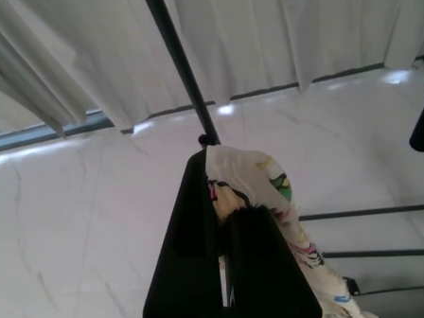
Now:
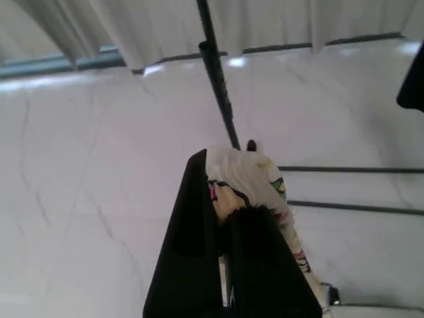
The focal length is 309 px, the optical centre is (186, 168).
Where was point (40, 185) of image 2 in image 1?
[41, 264]
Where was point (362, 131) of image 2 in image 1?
[365, 168]
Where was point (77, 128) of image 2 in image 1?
[72, 197]
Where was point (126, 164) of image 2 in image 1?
[128, 231]
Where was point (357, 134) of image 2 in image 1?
[361, 173]
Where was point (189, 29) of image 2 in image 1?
[173, 84]
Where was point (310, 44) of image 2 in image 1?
[297, 84]
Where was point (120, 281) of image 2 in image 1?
out of view
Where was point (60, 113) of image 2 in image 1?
[52, 183]
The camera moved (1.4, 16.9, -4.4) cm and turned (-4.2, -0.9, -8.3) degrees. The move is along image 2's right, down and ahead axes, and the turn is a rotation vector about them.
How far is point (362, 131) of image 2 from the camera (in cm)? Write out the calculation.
In image 1: (365, 168)
Lens distortion: small
Corrected for the turn = (365, 168) rotated by (4.2, 0.9, 8.3) degrees = (371, 172)
Shift in y = 172 - 131 = 41 px
Pixels from centre = 172 - 168 = 4 px
Depth = (focal length * move down - pixels from centre * move ahead) / shift = (309 * 16.9 - 4 * (-4.4)) / 41 = (5222.1 - (-17.6)) / 41 = 5239.7 / 41 = 127.8 cm
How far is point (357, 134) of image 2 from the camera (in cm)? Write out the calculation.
In image 1: (361, 173)
Lens distortion: small
Corrected for the turn = (361, 173) rotated by (4.2, 0.9, 8.3) degrees = (366, 176)
Shift in y = 176 - 134 = 42 px
Pixels from centre = 176 - 168 = 8 px
Depth = (focal length * move down - pixels from centre * move ahead) / shift = (309 * 16.9 - 8 * (-4.4)) / 42 = (5222.1 - (-35.2)) / 42 = 5257.3 / 42 = 125.2 cm
